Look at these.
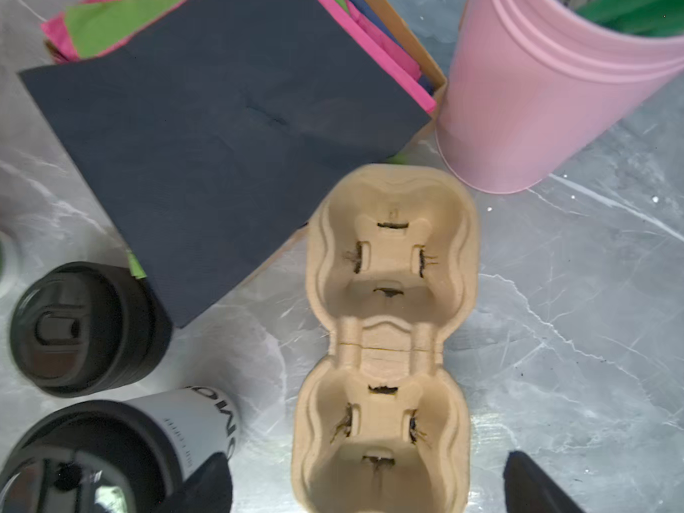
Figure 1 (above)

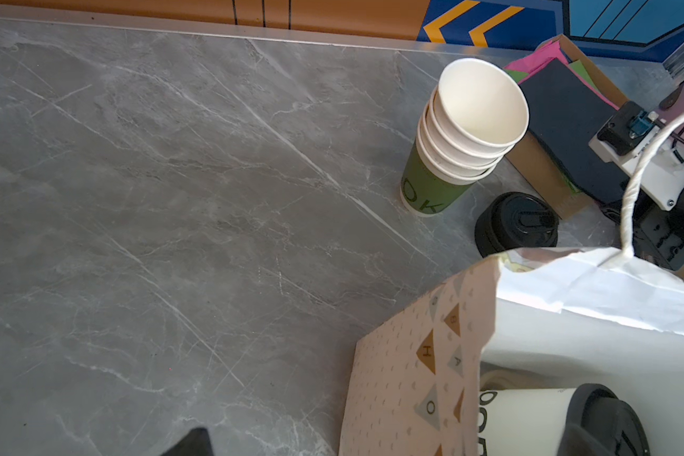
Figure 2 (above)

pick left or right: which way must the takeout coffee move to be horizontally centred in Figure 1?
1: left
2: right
2: right
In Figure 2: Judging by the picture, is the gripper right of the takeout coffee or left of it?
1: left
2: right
1: left
